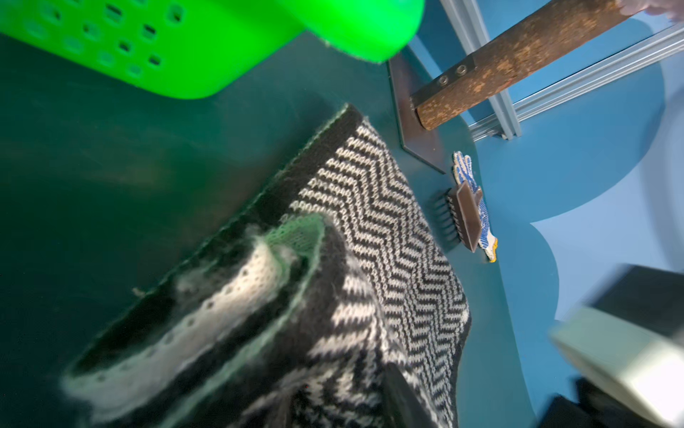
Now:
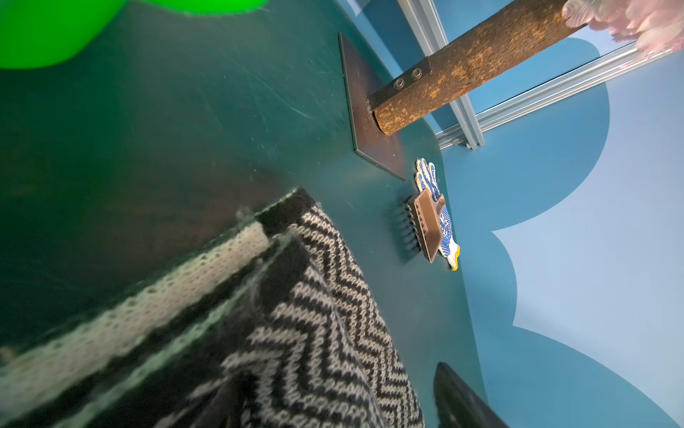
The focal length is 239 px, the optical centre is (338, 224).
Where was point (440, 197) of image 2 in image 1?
[478, 189]
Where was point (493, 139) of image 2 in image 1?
[530, 128]
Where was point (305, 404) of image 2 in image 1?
on the gripper
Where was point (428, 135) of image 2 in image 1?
[462, 128]
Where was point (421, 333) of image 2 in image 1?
hidden
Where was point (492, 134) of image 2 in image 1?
[529, 123]
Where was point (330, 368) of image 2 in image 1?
moved
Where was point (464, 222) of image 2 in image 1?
[500, 214]
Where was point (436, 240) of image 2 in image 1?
[476, 230]
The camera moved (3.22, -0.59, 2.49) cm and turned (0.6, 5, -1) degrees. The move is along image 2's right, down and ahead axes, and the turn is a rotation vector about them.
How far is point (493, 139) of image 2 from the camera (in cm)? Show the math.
In image 1: (530, 128)
Lens distortion: small
Without the rotation = (530, 128) rotated by (-0.6, -5, 1) degrees = (499, 140)
Shift in x = 499 - 493 = 6 px, too small to triangulate
Depth by eye ~ 58.4 cm
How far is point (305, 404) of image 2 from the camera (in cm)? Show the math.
In image 1: it moves with the camera, so can't triangulate
Depth by eye ~ 6.3 cm
